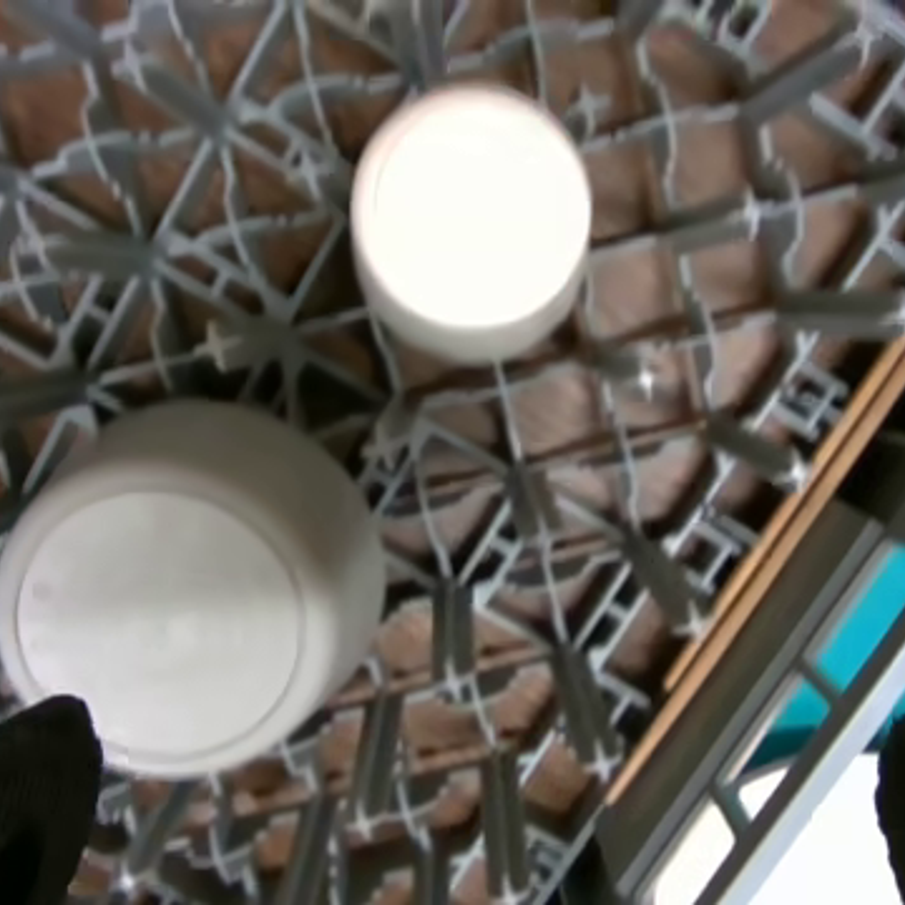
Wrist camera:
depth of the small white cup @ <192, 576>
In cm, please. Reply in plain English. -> The distance between the lens and the small white cup @ <192, 576> is 22.6 cm.
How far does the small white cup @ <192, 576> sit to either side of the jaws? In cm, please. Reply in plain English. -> The off-center distance of the small white cup @ <192, 576> from the gripper centerline is 8.2 cm left.
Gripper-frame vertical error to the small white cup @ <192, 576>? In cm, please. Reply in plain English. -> In the gripper frame, the vertical correction needed to align with the small white cup @ <192, 576> is 5.7 cm down.
